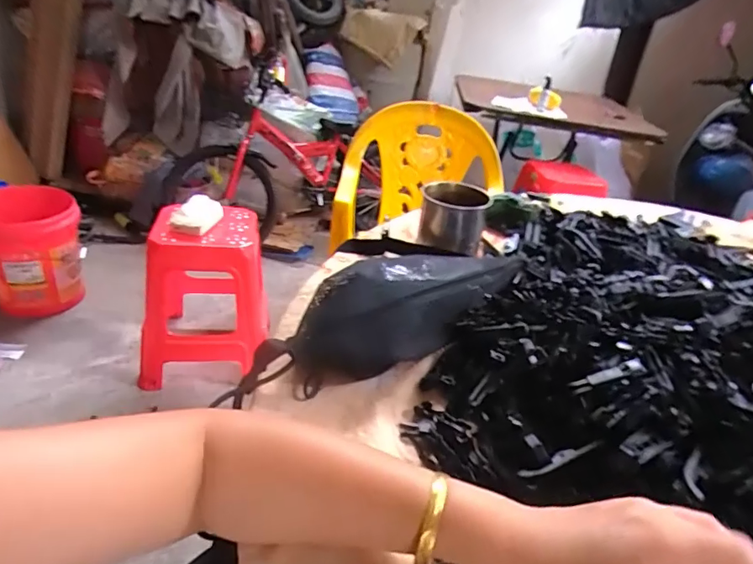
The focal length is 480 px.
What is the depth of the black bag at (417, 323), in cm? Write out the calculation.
Edge pixels: (293, 349), (520, 260)
Actual size ≈ 26.0 cm
Size in the image = √((520 − 293)² + (349 − 260)²) = 244 px
Distance from the camera = focal length × actual size ÷ size in the image = 480 × 26.0 ÷ 244 = 51.1 cm
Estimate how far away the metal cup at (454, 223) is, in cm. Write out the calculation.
Edge pixels: (422, 188), (490, 205)
Actual size ≈ 10.0 cm
Size in the image = √((490 − 422)² + (205 − 188)²) = 70 px
Distance from the camera = focal length × actual size ÷ size in the image = 480 × 10.0 ÷ 70 = 68.6 cm
